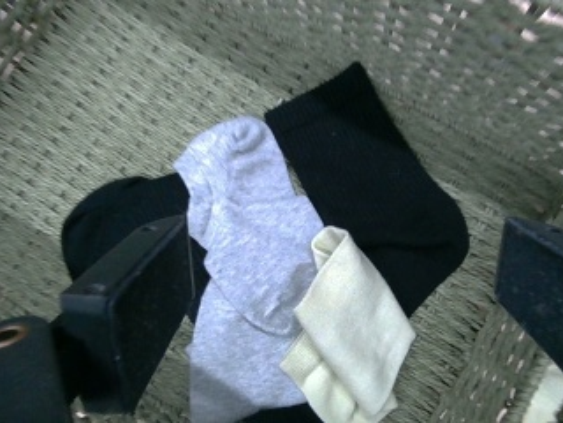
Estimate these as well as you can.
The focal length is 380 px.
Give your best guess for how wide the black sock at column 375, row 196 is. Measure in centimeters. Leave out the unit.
7.2
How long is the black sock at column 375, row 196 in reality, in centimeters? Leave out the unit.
15.0
